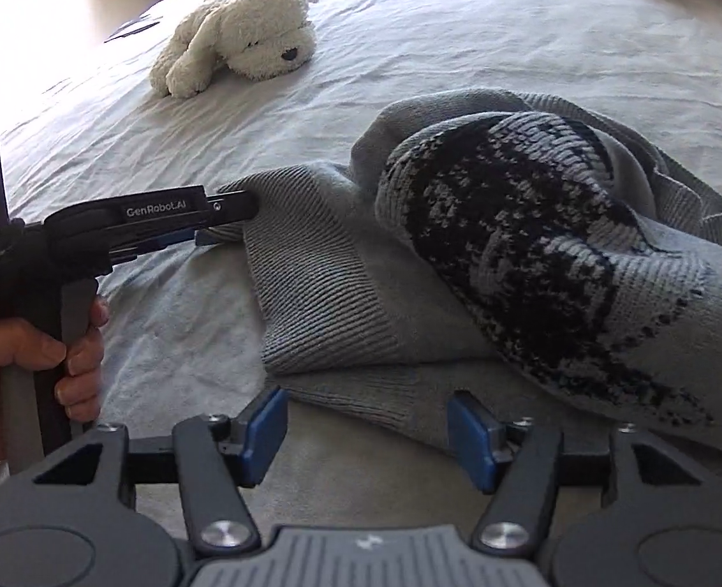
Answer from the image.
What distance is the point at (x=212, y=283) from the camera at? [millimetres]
Somewhere near 274 millimetres.
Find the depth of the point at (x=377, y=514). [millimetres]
Looks like 162 millimetres.
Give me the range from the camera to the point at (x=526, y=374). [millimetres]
172 millimetres, roughly.
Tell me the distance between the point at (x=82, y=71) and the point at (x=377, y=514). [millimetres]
My estimate is 1375 millimetres.
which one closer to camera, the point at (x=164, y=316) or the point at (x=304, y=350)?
Closer: the point at (x=304, y=350)
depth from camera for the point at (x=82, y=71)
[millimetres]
About 1051 millimetres from the camera.
